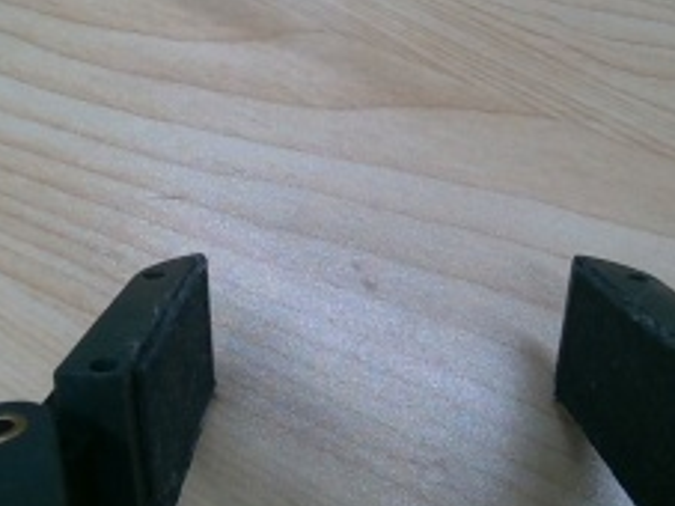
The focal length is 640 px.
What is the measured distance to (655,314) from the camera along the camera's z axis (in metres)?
0.074

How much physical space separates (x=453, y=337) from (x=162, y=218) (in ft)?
0.193

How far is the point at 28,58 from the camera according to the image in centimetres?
14.5

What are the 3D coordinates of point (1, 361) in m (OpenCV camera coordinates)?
(-0.057, 0.018, 0.107)

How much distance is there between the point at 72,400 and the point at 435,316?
0.066 metres

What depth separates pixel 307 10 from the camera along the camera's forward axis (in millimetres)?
154

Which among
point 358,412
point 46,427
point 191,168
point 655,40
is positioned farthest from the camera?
point 655,40

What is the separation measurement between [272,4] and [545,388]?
0.108 meters

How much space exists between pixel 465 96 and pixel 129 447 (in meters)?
0.105

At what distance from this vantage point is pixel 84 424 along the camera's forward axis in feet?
0.207

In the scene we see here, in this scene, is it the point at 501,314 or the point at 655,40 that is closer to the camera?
the point at 501,314

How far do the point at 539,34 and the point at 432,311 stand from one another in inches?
3.05

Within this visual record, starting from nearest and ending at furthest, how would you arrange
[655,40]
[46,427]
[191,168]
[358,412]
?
[46,427]
[358,412]
[191,168]
[655,40]

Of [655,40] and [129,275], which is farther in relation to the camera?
[655,40]

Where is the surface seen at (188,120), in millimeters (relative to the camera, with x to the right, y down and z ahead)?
(-31, -28, 136)

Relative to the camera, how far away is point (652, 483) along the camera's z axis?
0.231 ft

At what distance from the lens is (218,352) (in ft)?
0.355

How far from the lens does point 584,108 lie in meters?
0.139

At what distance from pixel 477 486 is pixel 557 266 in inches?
1.72

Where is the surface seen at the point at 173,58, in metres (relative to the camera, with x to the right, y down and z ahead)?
(-0.037, -0.044, 0.145)

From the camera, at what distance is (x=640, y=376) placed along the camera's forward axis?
0.238ft

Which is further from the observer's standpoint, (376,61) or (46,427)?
(376,61)

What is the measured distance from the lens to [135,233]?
12.0cm
